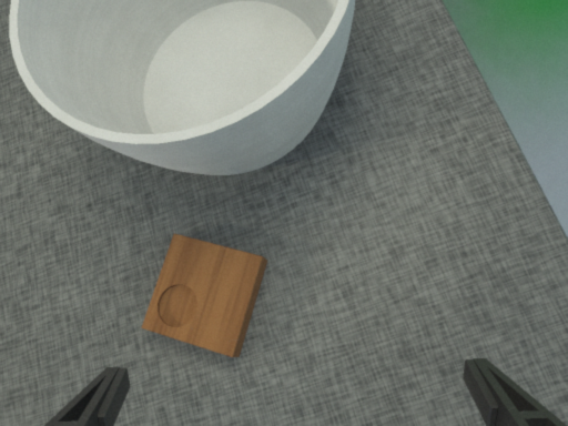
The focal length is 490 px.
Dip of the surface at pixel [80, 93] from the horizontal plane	78°
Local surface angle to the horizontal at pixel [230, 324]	0°
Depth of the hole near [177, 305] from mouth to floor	0.3 cm
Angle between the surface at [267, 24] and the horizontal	0°
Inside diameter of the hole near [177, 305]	2.6 cm
